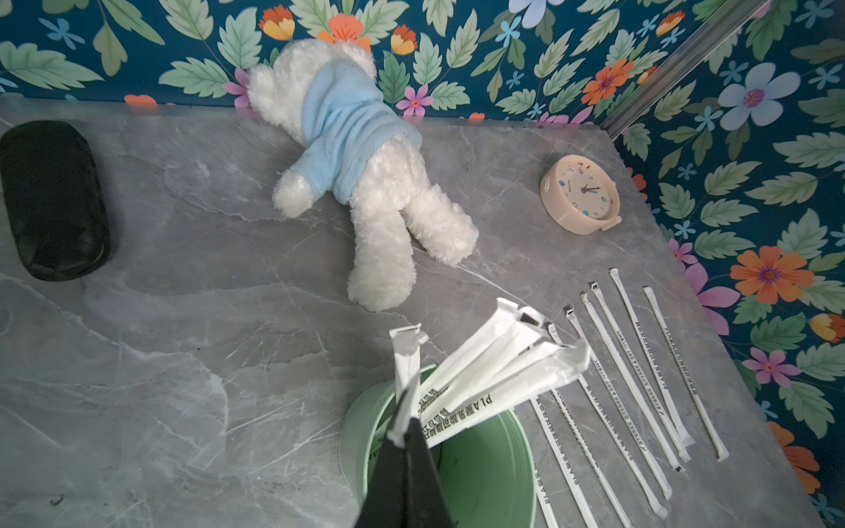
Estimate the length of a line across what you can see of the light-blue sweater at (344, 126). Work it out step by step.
Physical size ≈ 12.2 cm
Edge pixels: (293, 169), (382, 96)
Size in pixels = √((382 - 293)² + (169 - 96)²) = 115 px
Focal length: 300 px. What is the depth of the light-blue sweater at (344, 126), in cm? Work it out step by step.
Distance from the camera = focal length × physical size / size in pixels = 300 × 12.2 / 115 = 31.8 cm
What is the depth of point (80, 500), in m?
0.225
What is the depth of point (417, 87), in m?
0.451
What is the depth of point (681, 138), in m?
0.569
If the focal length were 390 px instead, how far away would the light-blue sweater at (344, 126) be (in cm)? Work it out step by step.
Distance from the camera = focal length × physical size / size in pixels = 390 × 12.2 / 115 = 41.4 cm
